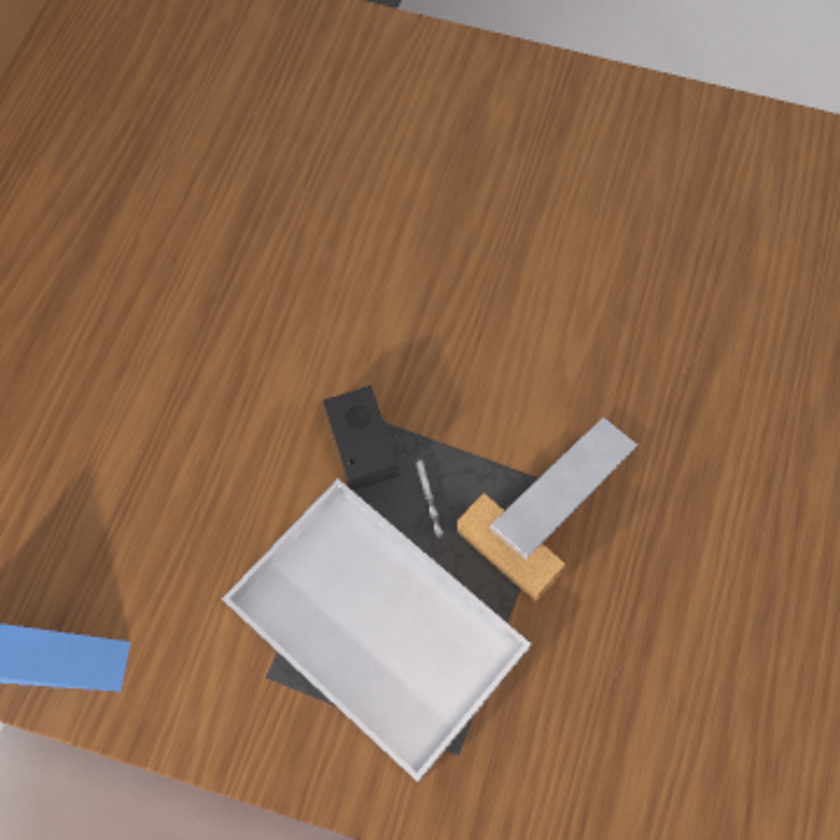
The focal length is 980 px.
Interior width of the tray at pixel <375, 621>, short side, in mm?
Roughly 152 millimeters.
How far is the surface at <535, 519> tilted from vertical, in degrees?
Roughly 74°.
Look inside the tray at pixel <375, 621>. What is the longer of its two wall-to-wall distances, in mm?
Roughly 243 millimeters.
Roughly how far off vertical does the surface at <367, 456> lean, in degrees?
Roughly 89°.
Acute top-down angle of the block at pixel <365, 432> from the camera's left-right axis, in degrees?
Roughly 72°.
